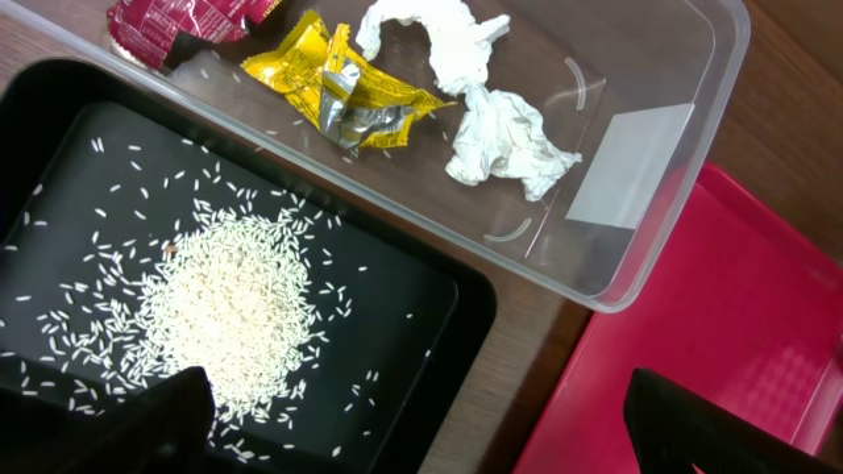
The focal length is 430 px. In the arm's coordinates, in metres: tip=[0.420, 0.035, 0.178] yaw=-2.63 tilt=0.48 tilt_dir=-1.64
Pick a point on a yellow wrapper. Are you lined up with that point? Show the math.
Yellow wrapper: at (361, 104)
Spot straight below the gripper: (339, 274)
Gap right in the picture: about 0.009 m
Gap up in the picture: about 0.100 m
Picture right, in the arm's axes = (cos(yaw), sin(yaw)) = (cos(-2.63), sin(-2.63)) = (-0.872, -0.490)
Picture up, in the arm's axes = (-sin(yaw), cos(yaw)) = (0.490, -0.872)
Move = gap right * picture right + gap up * picture up = 0.009 * (-0.872, -0.490) + 0.100 * (0.490, -0.872) = (0.041, -0.092) m
Goal = tip + move = (0.420, 0.035) + (0.041, -0.092) = (0.461, -0.057) m
Distance to move = sqrt(0.041^2 + (-0.092)^2) = 0.101 m
Lined up (within 0.02 m)? 0.101 >= 0.02, so no
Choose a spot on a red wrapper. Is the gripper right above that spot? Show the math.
Red wrapper: at (148, 21)
Spot straight below the gripper: (339, 274)
Gap right in the picture: about -0.099 m
Gap up in the picture: about 0.135 m
Picture right, in the arm's axes = (cos(yaw), sin(yaw)) = (cos(-2.63), sin(-2.63)) = (-0.872, -0.490)
Picture up, in the arm's axes = (-sin(yaw), cos(yaw)) = (0.490, -0.872)
Move = gap right * picture right + gap up * picture up = -0.099 * (-0.872, -0.490) + 0.135 * (0.490, -0.872) = (0.152, -0.069) m
Goal = tip + move = (0.420, 0.035) + (0.152, -0.069) = (0.572, -0.034) m
Distance to move = sqrt(0.152^2 + (-0.069)^2) = 0.167 m
Lined up (within 0.02 m)? 0.167 >= 0.02, so no
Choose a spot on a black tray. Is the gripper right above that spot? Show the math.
Black tray: at (69, 104)
Spot straight below the gripper: (339, 274)
Gap right in the picture: about -0.140 m
Gap up in the picture: about 0.094 m
Picture right, in the arm's axes = (cos(yaw), sin(yaw)) = (cos(-2.63), sin(-2.63)) = (-0.872, -0.490)
Picture up, in the arm's axes = (-sin(yaw), cos(yaw)) = (0.490, -0.872)
Move = gap right * picture right + gap up * picture up = -0.140 * (-0.872, -0.490) + 0.094 * (0.490, -0.872) = (0.168, -0.013) m
Goal = tip + move = (0.420, 0.035) + (0.168, -0.013) = (0.588, 0.022) m
Distance to move = sqrt(0.168^2 + (-0.013)^2) = 0.169 m
Lined up (within 0.02 m)? 0.169 >= 0.02, so no
